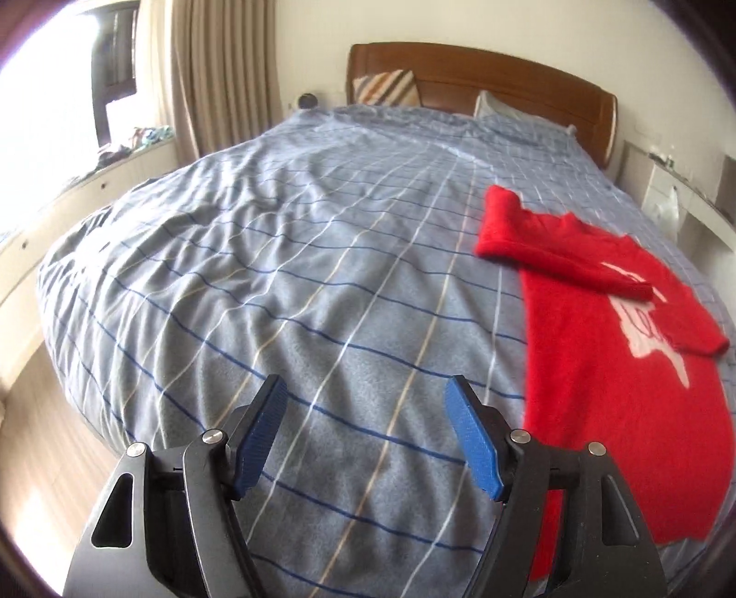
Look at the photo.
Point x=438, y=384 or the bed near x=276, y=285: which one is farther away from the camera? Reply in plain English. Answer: Comparing how far point x=438, y=384 and the bed near x=276, y=285 are from the camera, the farther is the bed near x=276, y=285.
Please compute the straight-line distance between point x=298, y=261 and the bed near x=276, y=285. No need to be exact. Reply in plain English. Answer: Point x=298, y=261 and the bed near x=276, y=285 are 38 millimetres apart.
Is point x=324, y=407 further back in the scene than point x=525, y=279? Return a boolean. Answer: False
